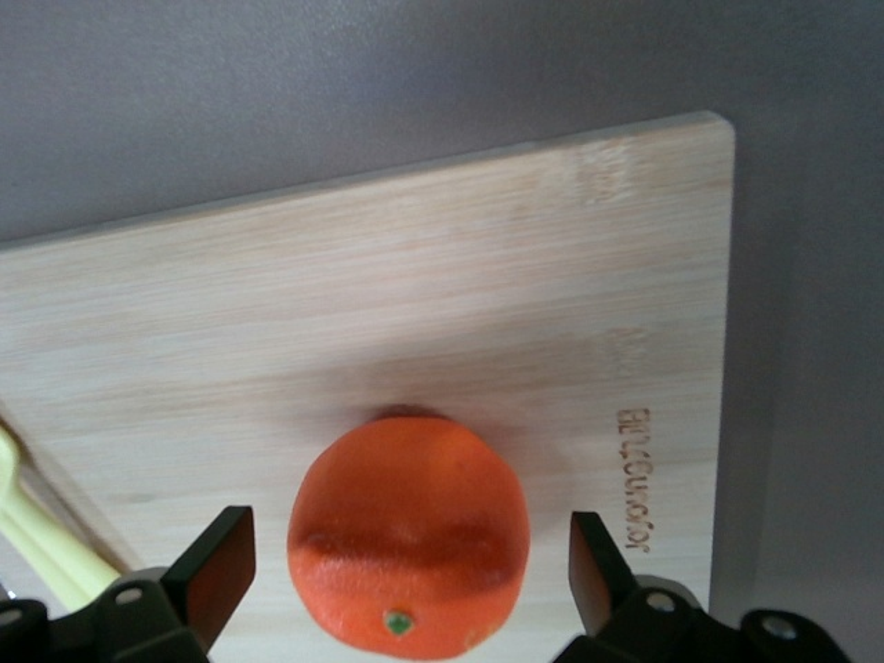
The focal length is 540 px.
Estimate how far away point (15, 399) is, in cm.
19.8
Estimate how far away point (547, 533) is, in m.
0.207
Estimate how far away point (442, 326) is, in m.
0.166
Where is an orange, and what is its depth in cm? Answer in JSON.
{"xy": [409, 533], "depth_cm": 13.8}
